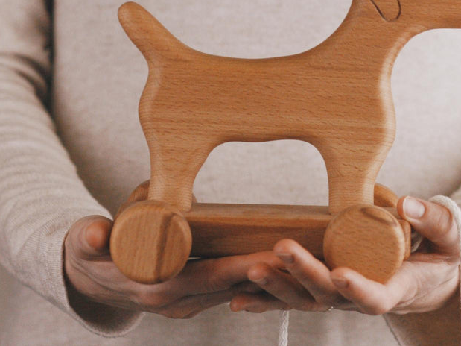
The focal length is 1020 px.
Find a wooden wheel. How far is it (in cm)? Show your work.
Position in the image: (150, 241)
Opposite edges: (148, 200), (152, 283)
Size in pixels = √((152 - 148)² + (283 - 200)²) = 83 px
Physical size ≈ 3.6 cm
Distance = focal length · physical size / size in pixels = 1020 · 3.6 / 83 = 44.2 cm
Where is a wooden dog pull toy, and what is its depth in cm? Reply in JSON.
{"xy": [287, 108], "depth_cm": 47.6}
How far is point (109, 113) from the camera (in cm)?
63.8
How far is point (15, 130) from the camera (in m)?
0.61
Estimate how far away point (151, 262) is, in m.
0.44
